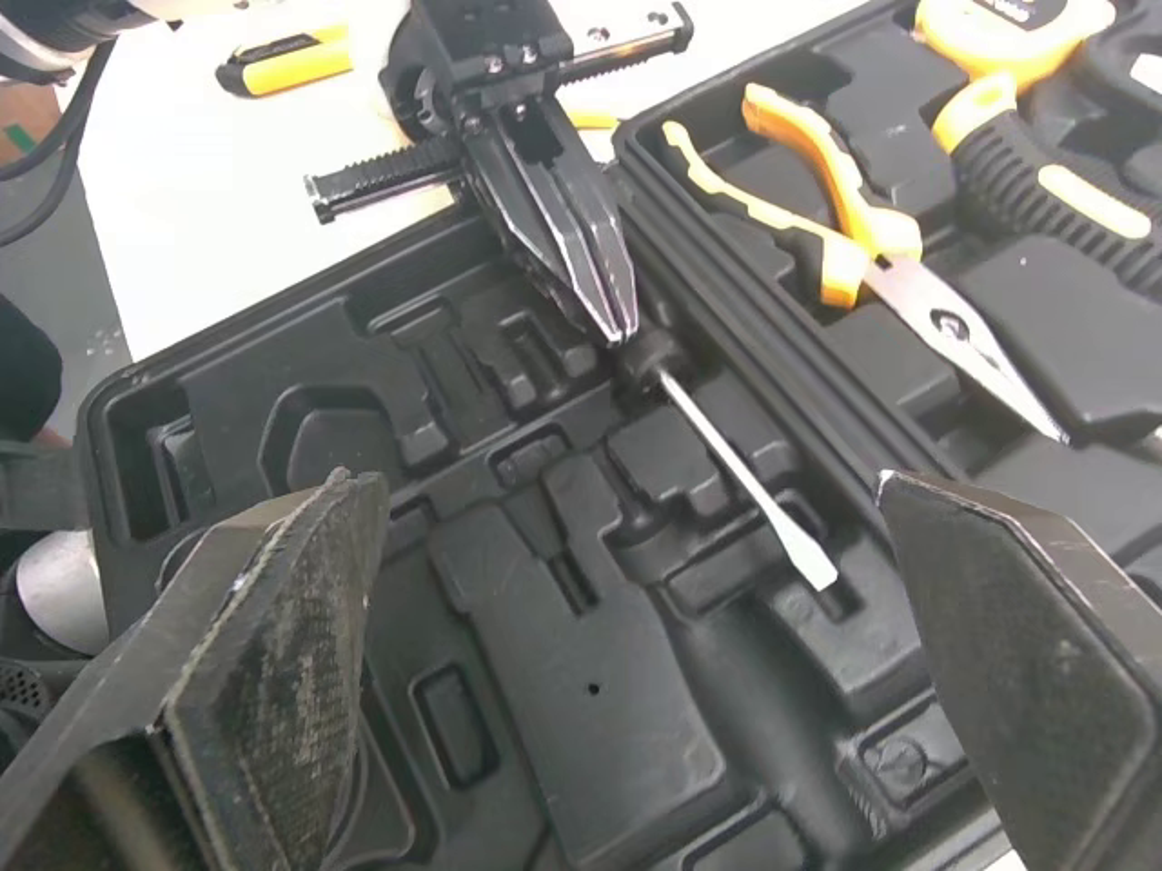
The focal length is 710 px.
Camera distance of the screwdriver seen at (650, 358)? 21.0 centimetres, roughly.
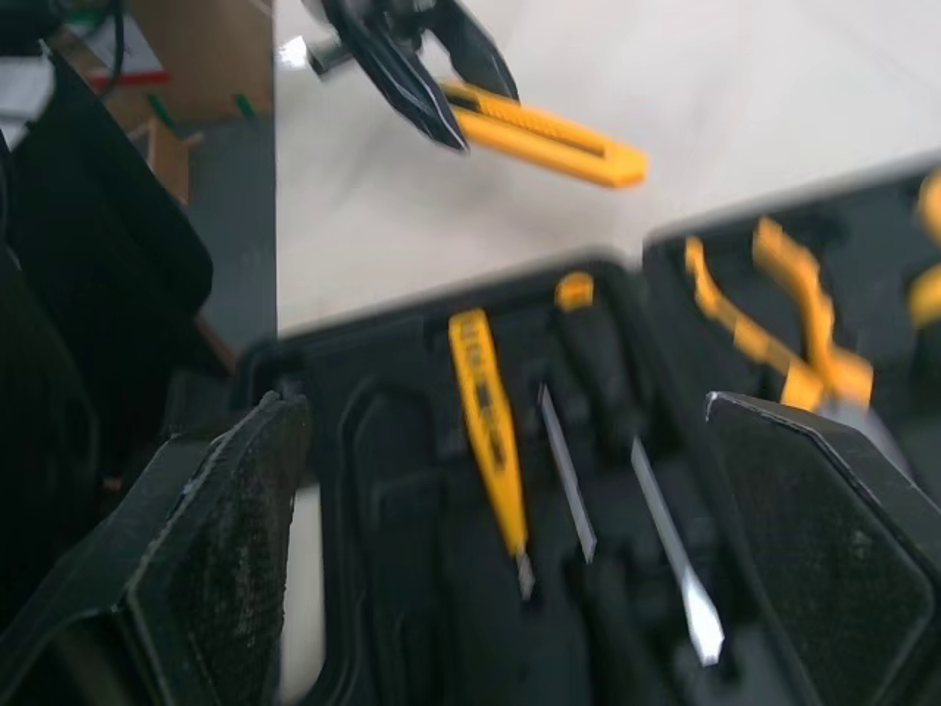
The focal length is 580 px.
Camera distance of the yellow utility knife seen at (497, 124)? 26.6 centimetres, roughly.
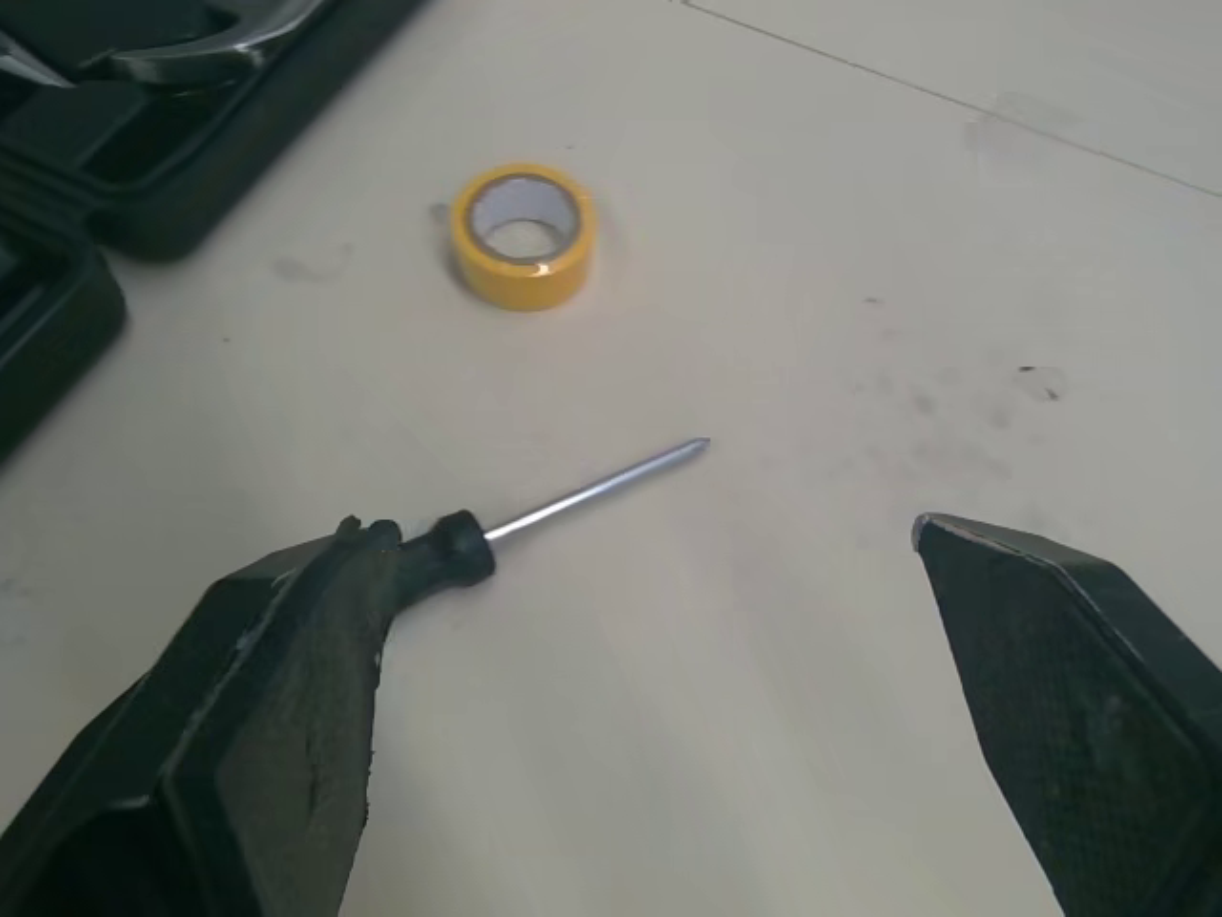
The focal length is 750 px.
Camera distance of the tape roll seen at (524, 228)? 25.7 centimetres, roughly.
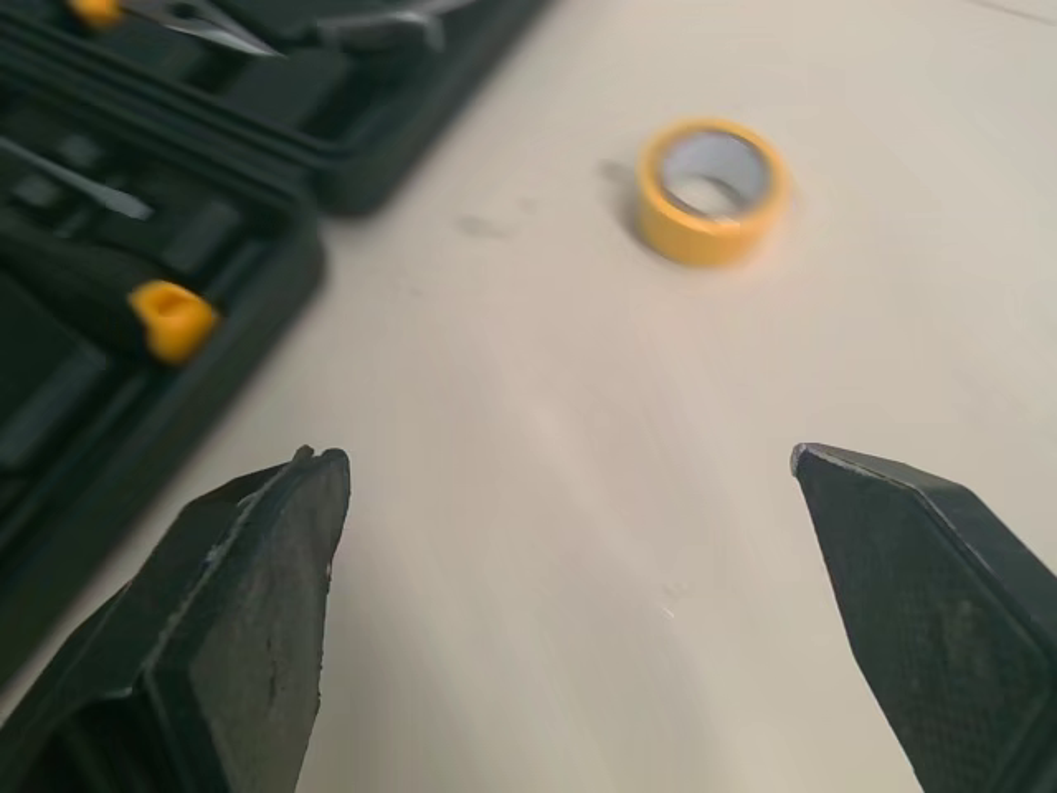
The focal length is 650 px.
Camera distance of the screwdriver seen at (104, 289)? 17.7 centimetres, roughly.
